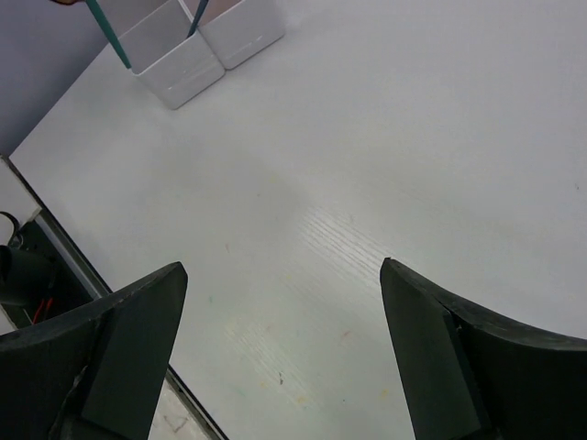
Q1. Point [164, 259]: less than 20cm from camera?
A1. Nope

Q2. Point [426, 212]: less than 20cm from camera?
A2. Nope

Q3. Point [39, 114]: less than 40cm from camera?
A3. Nope

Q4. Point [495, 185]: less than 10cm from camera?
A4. Nope

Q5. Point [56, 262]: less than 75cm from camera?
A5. Yep

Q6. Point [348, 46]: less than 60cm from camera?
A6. Yep

